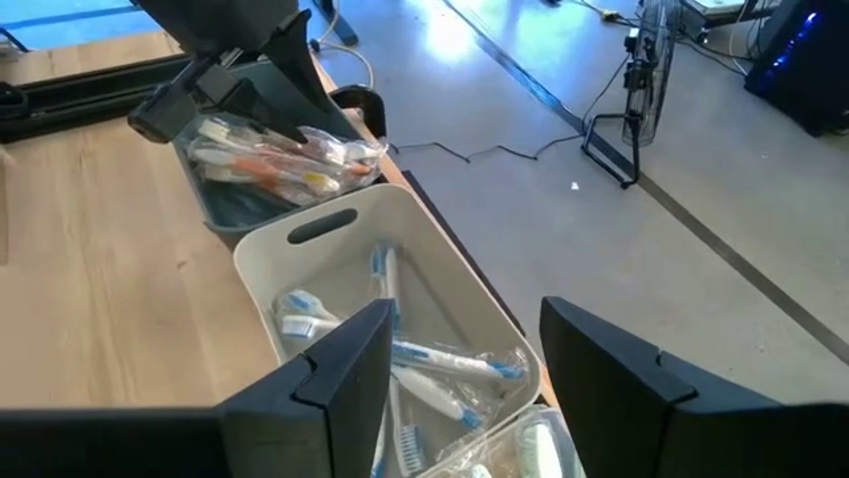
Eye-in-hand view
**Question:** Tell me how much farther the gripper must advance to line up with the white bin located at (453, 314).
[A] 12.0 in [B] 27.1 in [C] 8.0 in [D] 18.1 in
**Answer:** [C] 8.0 in

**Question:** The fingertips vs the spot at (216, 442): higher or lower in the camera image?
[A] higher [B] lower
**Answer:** [A] higher

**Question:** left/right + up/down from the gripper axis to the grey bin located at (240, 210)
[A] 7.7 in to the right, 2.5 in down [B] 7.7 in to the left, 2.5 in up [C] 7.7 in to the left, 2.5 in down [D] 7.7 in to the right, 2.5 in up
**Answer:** [C] 7.7 in to the left, 2.5 in down

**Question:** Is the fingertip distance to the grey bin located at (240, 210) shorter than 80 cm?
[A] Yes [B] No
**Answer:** [A] Yes

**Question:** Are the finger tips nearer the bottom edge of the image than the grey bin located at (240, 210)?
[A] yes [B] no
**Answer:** [A] yes

